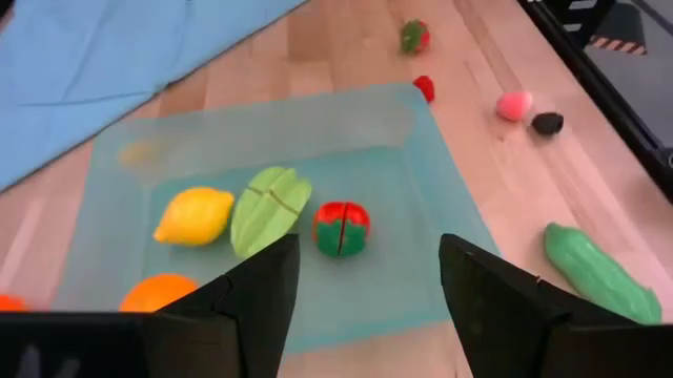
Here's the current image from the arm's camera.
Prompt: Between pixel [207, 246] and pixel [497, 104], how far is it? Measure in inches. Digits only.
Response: 12.2

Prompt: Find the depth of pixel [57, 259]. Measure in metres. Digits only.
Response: 0.267

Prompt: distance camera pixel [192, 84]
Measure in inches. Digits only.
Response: 15.1

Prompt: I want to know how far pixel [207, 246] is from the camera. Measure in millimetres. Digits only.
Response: 272

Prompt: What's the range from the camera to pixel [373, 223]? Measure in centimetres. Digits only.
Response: 28.5

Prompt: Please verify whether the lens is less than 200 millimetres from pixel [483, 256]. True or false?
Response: true

